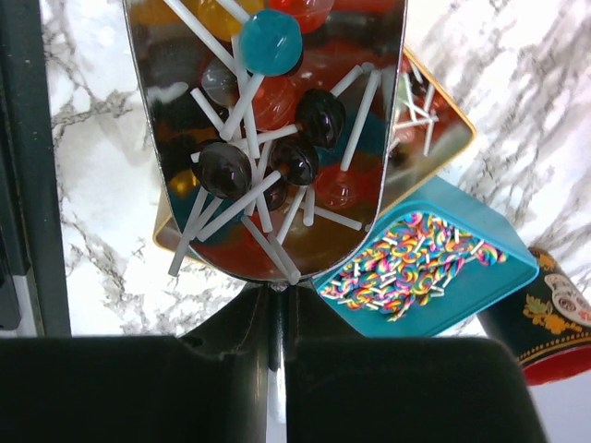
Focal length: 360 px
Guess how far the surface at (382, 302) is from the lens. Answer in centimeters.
It's roughly 41.0 centimetres from the lens.
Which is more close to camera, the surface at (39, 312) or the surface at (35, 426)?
The surface at (35, 426) is closest.
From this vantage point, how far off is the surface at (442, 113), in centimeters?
That's 22.6 centimetres.
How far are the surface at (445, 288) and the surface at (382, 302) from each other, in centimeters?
7.0 centimetres or so.
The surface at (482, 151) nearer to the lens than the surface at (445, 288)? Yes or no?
yes
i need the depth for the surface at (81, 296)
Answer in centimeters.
About 35.5 centimetres from the camera.
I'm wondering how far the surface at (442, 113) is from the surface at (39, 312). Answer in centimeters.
41.7 centimetres or so.
